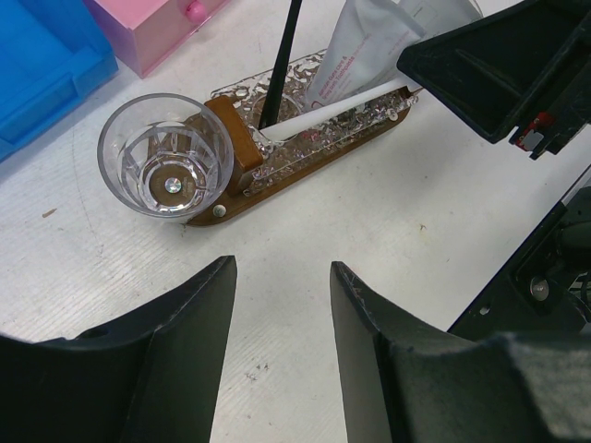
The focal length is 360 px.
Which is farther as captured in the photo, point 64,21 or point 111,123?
point 64,21

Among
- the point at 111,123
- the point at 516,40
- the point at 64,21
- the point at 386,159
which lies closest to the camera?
the point at 516,40

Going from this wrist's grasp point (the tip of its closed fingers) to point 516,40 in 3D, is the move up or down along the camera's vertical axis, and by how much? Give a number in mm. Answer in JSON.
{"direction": "up", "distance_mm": 105}

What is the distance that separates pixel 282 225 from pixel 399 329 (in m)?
0.294

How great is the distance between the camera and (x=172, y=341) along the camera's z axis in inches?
3.06

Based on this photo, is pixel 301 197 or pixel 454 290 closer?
pixel 301 197

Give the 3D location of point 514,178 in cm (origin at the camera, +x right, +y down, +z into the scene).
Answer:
(29.0, -6.2, 47.1)

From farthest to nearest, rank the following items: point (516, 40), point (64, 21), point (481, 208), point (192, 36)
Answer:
point (481, 208)
point (192, 36)
point (64, 21)
point (516, 40)

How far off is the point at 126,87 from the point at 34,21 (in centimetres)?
9.3

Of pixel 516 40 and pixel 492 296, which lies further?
pixel 492 296

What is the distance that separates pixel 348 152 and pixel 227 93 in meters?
0.173

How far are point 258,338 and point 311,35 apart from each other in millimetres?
336

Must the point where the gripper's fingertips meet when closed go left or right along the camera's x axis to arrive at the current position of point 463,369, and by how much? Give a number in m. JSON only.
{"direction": "right", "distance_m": 0.023}

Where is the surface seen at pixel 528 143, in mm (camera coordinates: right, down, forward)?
(112, -39, 171)

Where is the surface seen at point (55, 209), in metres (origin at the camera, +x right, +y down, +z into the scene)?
(-0.207, -0.014, 0.313)

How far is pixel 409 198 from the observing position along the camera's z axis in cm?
41.8

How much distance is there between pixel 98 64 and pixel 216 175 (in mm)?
139

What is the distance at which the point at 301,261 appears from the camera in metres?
0.370

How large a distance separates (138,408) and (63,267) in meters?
0.298

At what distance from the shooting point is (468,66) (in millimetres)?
187

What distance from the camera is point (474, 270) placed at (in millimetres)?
431

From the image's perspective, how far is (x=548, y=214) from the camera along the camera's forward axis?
47.8 cm

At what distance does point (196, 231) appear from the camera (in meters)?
0.344

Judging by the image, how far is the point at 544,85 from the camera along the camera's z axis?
16.1 cm

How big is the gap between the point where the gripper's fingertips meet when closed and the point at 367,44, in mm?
157

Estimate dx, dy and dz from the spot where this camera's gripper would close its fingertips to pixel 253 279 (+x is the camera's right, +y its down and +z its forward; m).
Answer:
(-0.034, 0.035, 0.204)

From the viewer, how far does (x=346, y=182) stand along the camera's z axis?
0.398m
